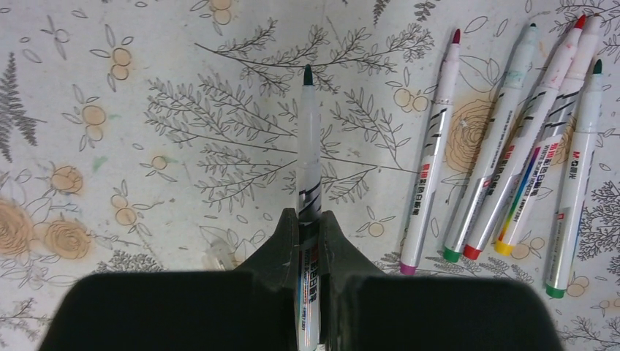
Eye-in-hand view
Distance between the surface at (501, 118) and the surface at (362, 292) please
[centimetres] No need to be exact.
roughly 16 centimeters
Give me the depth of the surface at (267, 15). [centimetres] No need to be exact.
roughly 16 centimeters
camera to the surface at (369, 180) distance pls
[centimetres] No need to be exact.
roughly 18 centimeters
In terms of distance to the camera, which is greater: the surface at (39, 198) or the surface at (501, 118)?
the surface at (39, 198)
